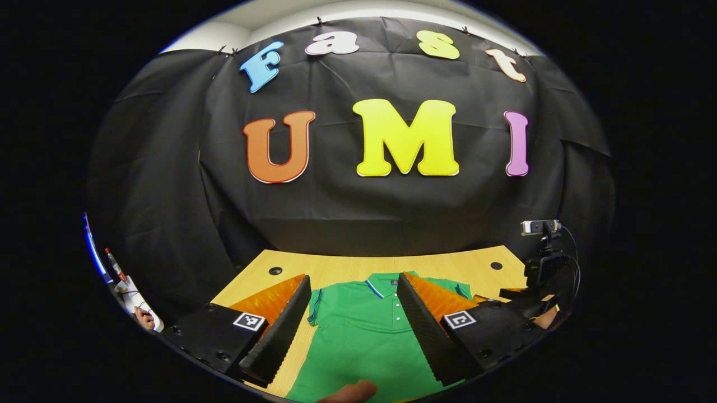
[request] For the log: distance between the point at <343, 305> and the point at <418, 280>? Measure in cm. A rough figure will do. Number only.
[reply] 38
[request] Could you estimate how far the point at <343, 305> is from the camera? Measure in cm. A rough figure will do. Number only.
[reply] 41
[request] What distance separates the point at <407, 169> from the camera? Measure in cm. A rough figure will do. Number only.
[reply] 55
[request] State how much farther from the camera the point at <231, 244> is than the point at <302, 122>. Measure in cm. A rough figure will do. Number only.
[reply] 10
